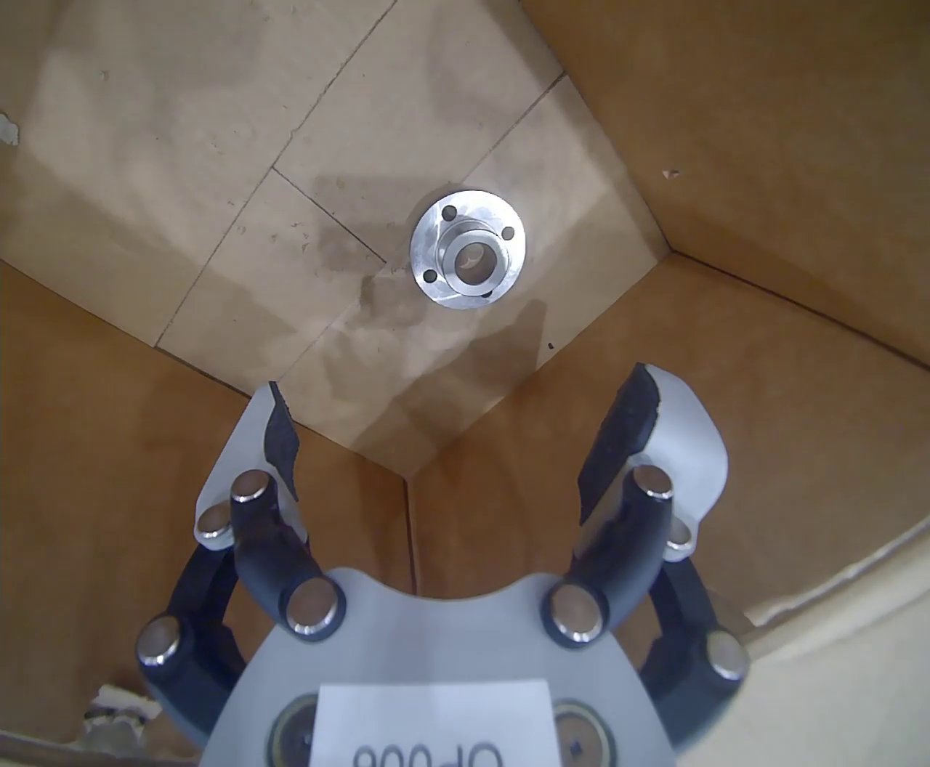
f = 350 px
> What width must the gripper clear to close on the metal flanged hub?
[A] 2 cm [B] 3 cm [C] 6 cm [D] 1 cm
C
